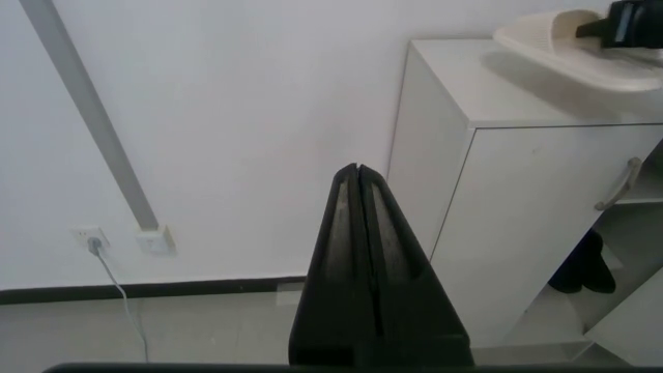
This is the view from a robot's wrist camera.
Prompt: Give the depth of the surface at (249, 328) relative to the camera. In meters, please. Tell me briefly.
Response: The surface at (249, 328) sits 1.01 m from the camera.

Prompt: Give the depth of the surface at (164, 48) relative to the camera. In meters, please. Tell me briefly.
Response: The surface at (164, 48) sits 0.60 m from the camera.

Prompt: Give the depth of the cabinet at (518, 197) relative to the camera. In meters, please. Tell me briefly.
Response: The cabinet at (518, 197) sits 0.48 m from the camera.

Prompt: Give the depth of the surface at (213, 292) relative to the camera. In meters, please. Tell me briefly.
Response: The surface at (213, 292) sits 1.07 m from the camera.

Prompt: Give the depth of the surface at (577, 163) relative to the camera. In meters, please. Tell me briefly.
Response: The surface at (577, 163) sits 0.45 m from the camera.

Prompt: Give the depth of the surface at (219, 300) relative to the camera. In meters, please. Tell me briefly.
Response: The surface at (219, 300) sits 1.06 m from the camera.

